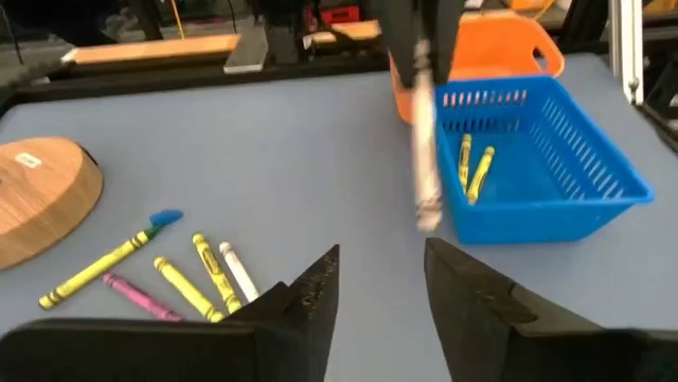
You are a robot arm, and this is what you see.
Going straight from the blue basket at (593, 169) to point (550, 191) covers 4.1 centimeters.
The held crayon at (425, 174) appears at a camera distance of 15.1 centimeters.
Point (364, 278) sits 23.8 centimeters from the camera.
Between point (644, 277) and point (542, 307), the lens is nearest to point (542, 307).
